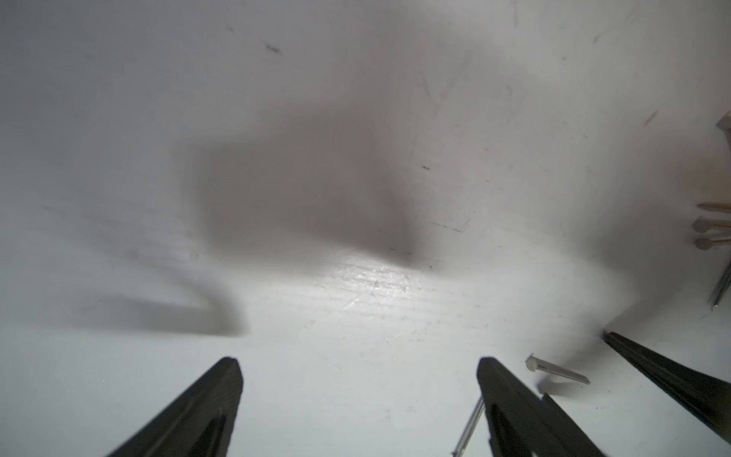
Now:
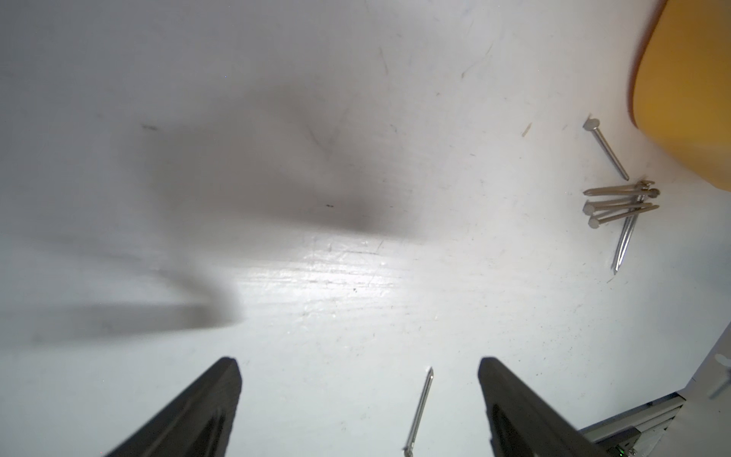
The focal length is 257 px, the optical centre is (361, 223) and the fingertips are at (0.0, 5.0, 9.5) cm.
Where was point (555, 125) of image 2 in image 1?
[684, 118]
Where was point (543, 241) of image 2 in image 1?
[639, 254]
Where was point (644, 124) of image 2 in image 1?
out of view
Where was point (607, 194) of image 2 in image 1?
[726, 211]
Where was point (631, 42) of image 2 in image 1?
out of view
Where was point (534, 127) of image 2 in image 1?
[660, 116]
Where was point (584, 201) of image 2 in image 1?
[696, 215]
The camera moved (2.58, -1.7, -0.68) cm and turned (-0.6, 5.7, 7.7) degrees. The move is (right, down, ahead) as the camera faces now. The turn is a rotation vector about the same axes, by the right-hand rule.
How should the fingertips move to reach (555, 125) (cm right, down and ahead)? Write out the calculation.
In image 1: (684, 118)
Lens distortion: small
Corrected for the turn = (684, 118) rotated by (0.6, -5.7, -7.7) degrees = (612, 90)
Parallax in x = 612 - 555 = 57 px
Pixels from centre = 612 - 361 = 251 px
Depth = (focal length * move right - pixels from centre * move ahead) / parallax = (257 * 2.58 - 251 * (-0.68)) / 57 = (663.06 - (-170.68)) / 57 = 833.74 / 57 = 14.6 cm
Right of the camera ≈ 11.1 cm
Down from the camera ≈ -5.2 cm
From the fingertips = (right, down, depth) - fingertips = (11.1, -5.2, 14.6) - (0.0, 5.0, 9.5) = (11.1, -10.2, 5.1) cm
Would the fingertips close on that exact spot? no
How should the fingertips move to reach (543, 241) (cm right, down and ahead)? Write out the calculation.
In image 1: (639, 254)
Lens distortion: small
Corrected for the turn = (639, 254) rotated by (0.6, -5.7, -7.7) degrees = (590, 216)
Parallax in x = 590 - 543 = 47 px
Pixels from centre = 590 - 361 = 229 px
Depth = (focal length * move right - pixels from centre * move ahead) / parallax = (257 * 2.58 - 229 * (-0.68)) / 47 = (663.06 - (-155.72)) / 47 = 818.78 / 47 = 17.4 cm
Right of the camera = (x - centre x) * depth / focal length = (543 - 361) * 17.4 / 257 = 12.3 cm
Down from the camera = (y - centre y) * depth / focal length = (241 - 223) * 17.4 / 257 = 1.2 cm
From the fingertips = (right, down, depth) - fingertips = (12.3, 1.2, 17.4) - (0.0, 5.0, 9.5) = (12.3, -3.8, 7.9) cm
Would the fingertips close on that exact spot? no
